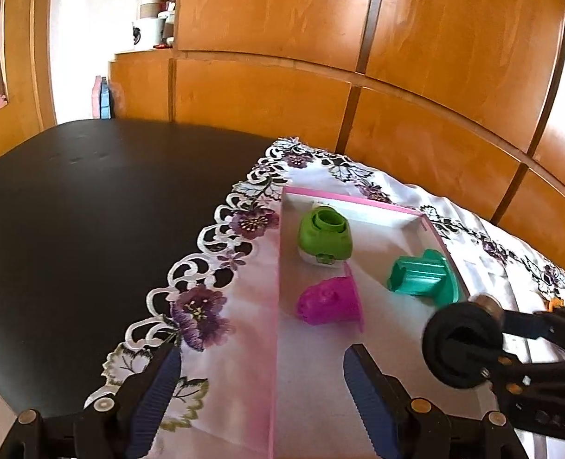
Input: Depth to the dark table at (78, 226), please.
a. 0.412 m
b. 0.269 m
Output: b
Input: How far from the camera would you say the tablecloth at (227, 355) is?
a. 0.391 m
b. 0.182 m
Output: b
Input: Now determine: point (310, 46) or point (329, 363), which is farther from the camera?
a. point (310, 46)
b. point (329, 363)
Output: a
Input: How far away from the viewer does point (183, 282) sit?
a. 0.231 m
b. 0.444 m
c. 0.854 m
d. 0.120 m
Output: a
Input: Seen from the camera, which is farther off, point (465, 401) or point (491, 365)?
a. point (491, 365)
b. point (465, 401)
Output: b
